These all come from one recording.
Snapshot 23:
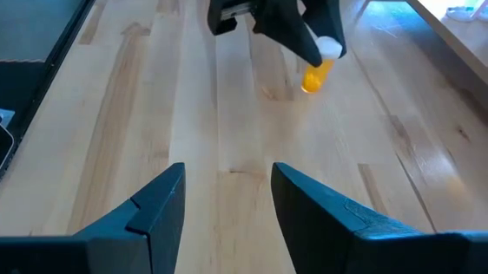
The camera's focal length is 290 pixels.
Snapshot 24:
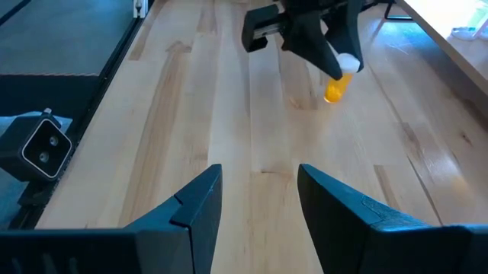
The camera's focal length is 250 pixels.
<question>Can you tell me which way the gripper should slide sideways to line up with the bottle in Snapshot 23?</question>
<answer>right</answer>
